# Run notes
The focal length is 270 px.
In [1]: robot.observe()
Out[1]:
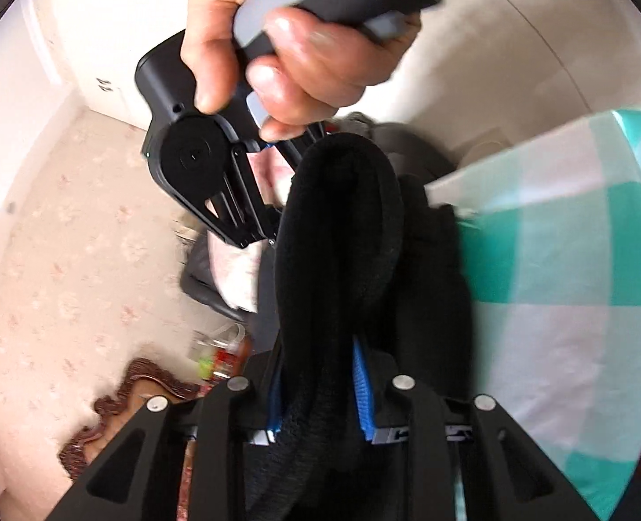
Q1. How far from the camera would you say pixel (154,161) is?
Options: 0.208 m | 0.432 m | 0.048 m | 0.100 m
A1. 0.100 m

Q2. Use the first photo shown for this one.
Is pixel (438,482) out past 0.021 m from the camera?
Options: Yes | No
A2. Yes

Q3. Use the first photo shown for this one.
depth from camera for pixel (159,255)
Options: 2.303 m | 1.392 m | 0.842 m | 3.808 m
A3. 1.392 m

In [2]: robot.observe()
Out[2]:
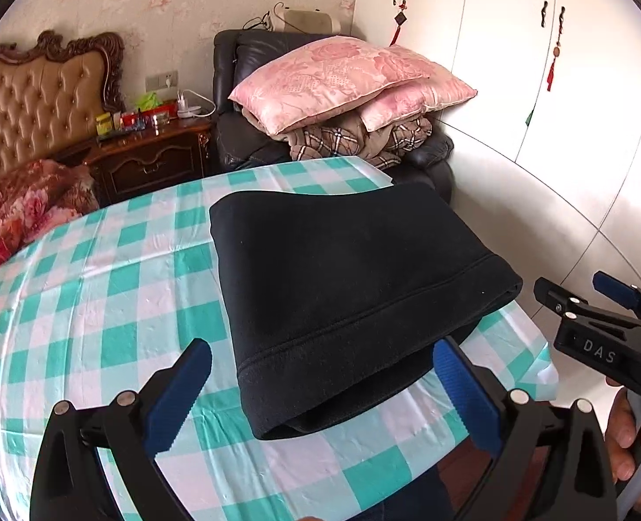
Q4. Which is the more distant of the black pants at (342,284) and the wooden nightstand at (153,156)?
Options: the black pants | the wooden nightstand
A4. the wooden nightstand

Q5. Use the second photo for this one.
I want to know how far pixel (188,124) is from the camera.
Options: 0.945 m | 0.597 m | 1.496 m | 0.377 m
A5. 0.945 m

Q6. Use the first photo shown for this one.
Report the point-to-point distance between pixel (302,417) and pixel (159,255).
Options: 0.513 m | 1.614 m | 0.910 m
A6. 1.614 m

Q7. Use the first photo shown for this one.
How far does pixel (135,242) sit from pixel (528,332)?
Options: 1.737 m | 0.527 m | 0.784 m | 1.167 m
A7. 1.737 m

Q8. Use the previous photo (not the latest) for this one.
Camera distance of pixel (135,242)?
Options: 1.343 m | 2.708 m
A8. 1.343 m

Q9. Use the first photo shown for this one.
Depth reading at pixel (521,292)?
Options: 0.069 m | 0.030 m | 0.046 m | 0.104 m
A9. 0.104 m

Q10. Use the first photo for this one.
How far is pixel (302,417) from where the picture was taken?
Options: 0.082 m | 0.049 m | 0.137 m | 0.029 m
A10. 0.082 m

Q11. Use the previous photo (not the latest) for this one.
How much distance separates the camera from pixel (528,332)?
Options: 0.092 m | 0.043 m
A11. 0.092 m

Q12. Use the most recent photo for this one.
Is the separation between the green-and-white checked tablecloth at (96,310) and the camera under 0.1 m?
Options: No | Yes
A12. No

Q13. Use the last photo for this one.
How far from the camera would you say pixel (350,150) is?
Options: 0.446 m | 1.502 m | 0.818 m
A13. 0.818 m

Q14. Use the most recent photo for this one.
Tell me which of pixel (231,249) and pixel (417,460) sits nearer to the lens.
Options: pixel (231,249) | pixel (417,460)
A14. pixel (417,460)

